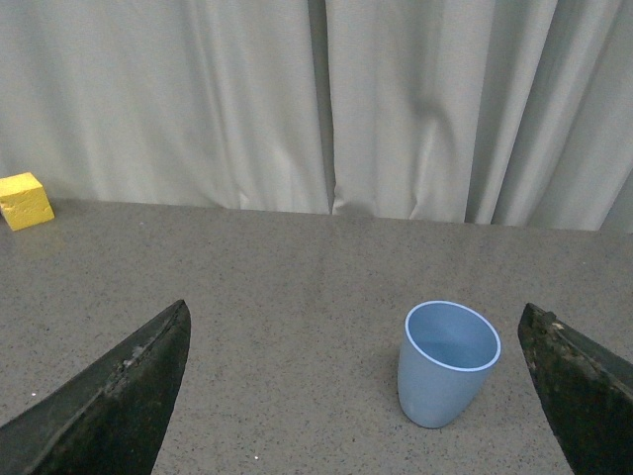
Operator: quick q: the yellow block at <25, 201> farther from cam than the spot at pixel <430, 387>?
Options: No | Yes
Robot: Yes
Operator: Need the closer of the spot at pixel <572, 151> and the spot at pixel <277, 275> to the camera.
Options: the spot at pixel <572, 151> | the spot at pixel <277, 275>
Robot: the spot at pixel <277, 275>
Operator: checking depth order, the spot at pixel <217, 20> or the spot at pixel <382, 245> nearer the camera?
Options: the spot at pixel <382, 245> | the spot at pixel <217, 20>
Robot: the spot at pixel <217, 20>
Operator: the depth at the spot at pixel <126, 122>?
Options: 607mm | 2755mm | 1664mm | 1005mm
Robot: 607mm
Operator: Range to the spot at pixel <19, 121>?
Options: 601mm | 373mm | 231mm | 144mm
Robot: 601mm
